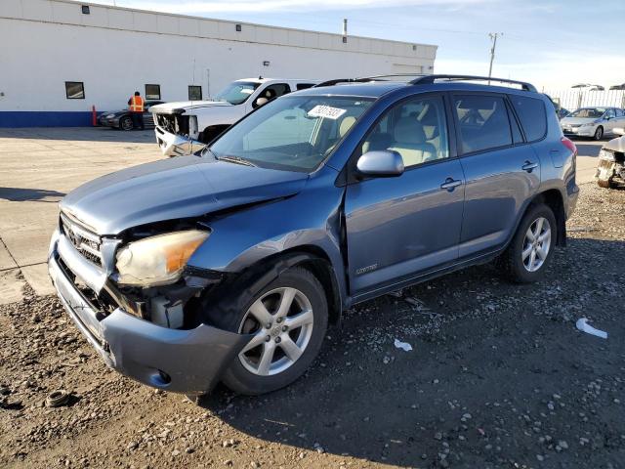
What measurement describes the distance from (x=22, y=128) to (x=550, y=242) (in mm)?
26528

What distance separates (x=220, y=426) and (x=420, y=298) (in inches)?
90.4

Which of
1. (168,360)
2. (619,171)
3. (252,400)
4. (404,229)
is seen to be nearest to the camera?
(168,360)

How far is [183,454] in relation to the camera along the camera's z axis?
261 cm

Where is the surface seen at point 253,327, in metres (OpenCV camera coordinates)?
(-0.34, 0.53, 2.91)

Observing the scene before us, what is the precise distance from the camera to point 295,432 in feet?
9.15

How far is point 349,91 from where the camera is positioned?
13.0ft

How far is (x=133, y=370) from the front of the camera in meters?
2.61

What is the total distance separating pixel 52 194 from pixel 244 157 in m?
6.19

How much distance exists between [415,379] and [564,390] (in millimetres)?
930

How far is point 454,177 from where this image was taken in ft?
12.8

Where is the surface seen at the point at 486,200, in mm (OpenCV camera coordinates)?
(1443, -279, 4215)

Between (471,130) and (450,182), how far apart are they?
25.2 inches

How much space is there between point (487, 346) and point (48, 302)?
3.54 metres

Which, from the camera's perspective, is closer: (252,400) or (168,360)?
(168,360)

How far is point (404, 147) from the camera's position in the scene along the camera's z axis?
377cm

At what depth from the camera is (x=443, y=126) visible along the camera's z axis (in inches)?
157

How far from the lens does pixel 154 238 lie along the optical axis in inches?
104

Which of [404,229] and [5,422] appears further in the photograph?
[404,229]

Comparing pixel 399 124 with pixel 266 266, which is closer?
pixel 266 266

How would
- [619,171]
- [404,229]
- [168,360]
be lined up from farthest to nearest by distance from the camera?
[619,171] → [404,229] → [168,360]

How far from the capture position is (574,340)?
3.87 metres

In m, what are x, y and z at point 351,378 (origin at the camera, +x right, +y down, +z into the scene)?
(0.25, 0.93, 3.29)
